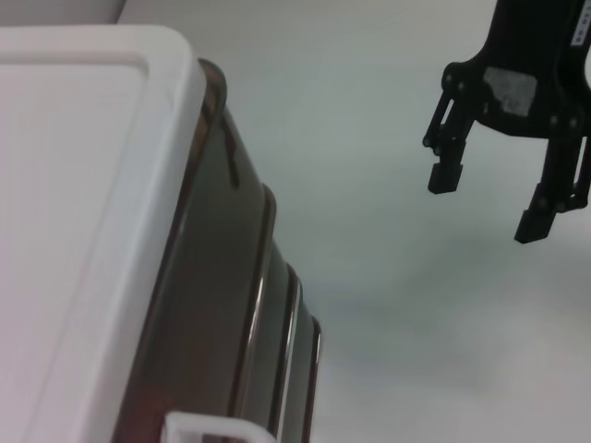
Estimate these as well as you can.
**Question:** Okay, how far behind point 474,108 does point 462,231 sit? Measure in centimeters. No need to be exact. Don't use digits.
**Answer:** ten centimetres

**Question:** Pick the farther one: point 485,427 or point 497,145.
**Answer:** point 497,145

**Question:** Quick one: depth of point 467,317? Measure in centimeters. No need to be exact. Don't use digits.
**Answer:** forty-two centimetres

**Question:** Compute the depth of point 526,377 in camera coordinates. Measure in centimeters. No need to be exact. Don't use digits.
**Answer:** forty centimetres

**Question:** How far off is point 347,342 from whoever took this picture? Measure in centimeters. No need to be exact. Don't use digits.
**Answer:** forty-four centimetres

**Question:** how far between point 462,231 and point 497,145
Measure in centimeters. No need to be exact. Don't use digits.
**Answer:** eight centimetres

